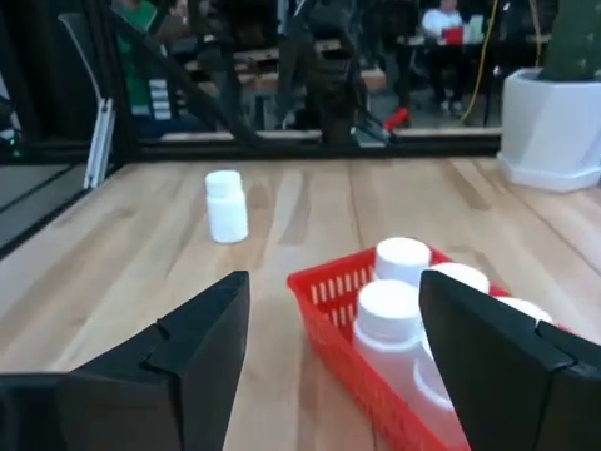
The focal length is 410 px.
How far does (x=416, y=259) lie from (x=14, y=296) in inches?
13.76

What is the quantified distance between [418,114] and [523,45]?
1.067 metres

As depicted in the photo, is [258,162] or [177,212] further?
[258,162]

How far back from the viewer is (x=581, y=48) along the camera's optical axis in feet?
1.556

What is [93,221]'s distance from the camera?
19.65 inches

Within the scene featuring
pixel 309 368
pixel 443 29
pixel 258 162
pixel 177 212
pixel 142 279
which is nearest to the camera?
pixel 309 368

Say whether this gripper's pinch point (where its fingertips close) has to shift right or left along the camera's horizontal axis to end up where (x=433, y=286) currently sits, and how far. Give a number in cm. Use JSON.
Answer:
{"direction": "right", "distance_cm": 2.0}

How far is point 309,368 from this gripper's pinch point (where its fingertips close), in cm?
18.8

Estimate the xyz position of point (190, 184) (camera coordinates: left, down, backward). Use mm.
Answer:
(160, -60, -598)

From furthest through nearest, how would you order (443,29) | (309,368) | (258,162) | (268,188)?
(443,29) → (258,162) → (268,188) → (309,368)

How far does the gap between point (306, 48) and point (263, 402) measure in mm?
311

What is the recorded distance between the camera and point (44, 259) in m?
0.420

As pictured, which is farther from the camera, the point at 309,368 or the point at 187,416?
the point at 309,368

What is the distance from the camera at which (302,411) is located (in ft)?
0.817

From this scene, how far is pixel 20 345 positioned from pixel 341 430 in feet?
0.817

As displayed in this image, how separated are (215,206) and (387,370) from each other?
0.260 metres

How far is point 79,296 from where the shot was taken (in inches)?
14.28

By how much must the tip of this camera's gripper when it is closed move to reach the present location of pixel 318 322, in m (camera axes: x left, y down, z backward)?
(0.001, 0.041, -0.140)

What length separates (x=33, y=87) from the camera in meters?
3.428

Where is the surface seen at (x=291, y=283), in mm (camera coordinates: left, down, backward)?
(6, 38, -270)

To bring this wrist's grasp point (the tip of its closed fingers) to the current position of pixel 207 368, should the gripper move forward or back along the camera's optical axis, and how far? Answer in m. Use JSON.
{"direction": "back", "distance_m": 0.037}

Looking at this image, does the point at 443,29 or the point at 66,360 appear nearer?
the point at 66,360

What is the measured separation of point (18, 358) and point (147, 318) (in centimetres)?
9.1

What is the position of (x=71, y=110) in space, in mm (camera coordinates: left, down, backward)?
(1926, -966, -3432)

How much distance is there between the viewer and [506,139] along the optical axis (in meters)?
0.562

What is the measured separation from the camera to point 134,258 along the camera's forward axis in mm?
417

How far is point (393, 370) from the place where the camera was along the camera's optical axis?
0.218 metres
